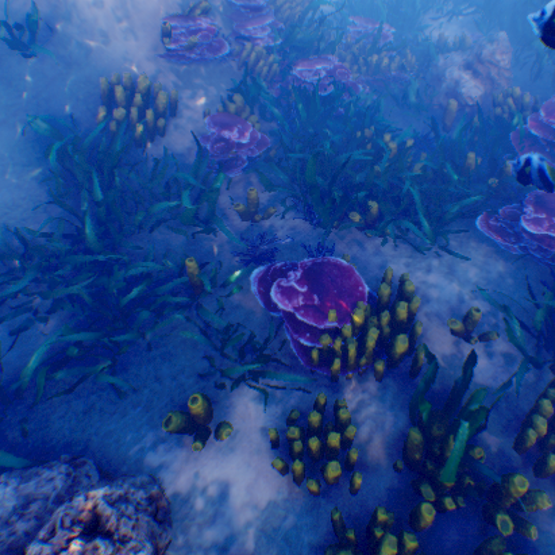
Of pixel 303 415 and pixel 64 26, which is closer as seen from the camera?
pixel 303 415

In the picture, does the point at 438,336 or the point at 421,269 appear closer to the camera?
the point at 438,336

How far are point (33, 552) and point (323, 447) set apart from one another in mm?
2291

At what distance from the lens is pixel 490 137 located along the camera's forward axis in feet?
24.8

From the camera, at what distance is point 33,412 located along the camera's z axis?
16.8 ft

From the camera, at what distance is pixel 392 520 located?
396cm

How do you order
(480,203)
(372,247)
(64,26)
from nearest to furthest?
1. (372,247)
2. (480,203)
3. (64,26)

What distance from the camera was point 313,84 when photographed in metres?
8.46

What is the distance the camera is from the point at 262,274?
5793mm

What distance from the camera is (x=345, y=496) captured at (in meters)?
4.37

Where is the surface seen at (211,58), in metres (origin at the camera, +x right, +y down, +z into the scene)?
(-1.16, -3.93, 7.58)

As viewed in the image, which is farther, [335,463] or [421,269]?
[421,269]

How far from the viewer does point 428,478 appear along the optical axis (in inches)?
167

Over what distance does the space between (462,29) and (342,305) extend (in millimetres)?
11121

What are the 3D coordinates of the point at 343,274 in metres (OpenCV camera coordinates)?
(0.81, -0.05, 5.12)

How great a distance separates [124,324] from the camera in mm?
5510

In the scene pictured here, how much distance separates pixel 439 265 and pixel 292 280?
2415 millimetres

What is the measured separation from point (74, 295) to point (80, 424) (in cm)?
164

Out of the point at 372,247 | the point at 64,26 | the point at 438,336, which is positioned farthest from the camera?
the point at 64,26

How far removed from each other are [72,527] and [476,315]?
437 centimetres

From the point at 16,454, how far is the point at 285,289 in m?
3.09

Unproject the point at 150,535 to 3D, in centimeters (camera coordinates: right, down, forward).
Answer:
(-85, 177, 337)

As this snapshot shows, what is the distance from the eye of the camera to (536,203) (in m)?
5.76
